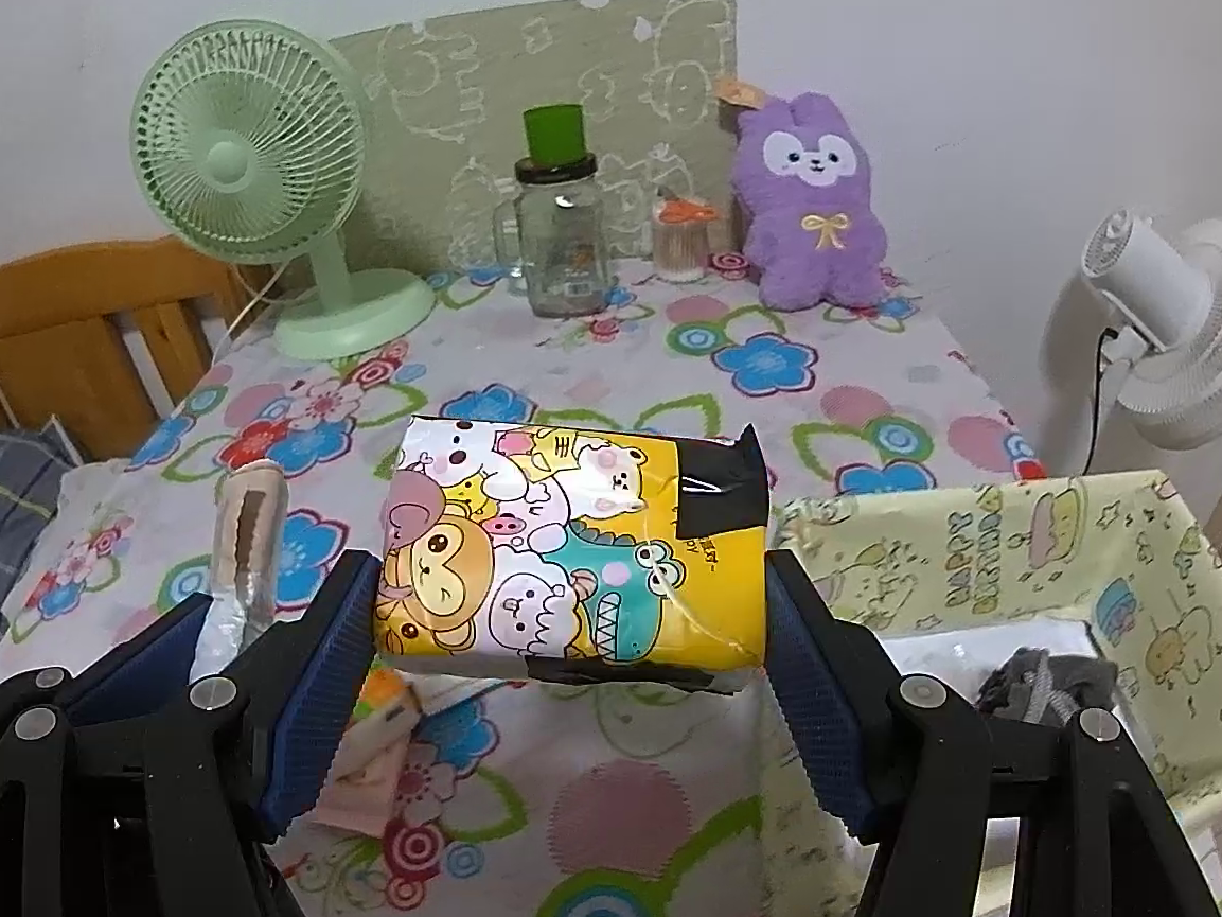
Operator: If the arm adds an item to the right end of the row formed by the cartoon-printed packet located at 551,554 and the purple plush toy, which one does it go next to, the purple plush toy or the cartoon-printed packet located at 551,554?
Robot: The purple plush toy
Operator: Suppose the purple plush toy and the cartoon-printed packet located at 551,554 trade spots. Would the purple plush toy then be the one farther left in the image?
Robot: Yes
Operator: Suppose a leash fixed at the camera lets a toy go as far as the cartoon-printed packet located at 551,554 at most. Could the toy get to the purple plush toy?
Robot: No
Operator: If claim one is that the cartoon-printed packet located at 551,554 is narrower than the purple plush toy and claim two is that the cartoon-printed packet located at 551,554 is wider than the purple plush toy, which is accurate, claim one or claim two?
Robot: Claim one
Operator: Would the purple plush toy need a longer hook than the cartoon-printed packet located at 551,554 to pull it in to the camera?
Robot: Yes
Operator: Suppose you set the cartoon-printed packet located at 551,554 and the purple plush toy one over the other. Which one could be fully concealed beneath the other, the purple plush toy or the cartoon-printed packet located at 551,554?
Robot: The cartoon-printed packet
